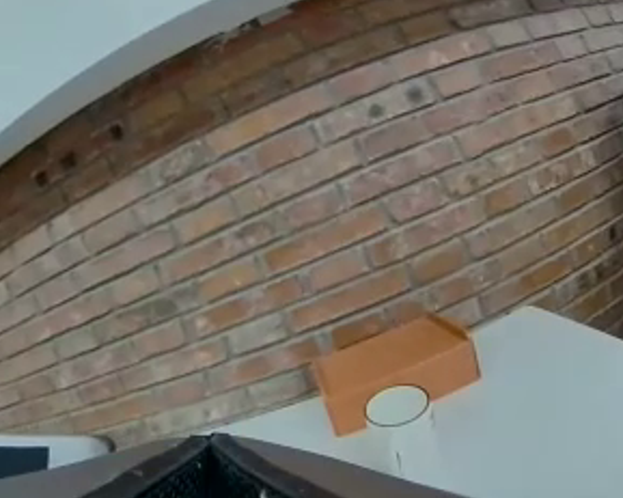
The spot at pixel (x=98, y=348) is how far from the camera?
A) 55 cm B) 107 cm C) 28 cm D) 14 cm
A)
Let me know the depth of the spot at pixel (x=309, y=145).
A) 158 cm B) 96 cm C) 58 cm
C)
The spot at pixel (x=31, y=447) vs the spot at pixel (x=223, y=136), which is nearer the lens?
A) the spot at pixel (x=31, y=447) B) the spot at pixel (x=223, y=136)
A)
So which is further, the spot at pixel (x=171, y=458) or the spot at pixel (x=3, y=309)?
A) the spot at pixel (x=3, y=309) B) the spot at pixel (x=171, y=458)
A)
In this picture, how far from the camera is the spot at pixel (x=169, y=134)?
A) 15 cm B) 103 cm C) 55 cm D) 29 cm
C)
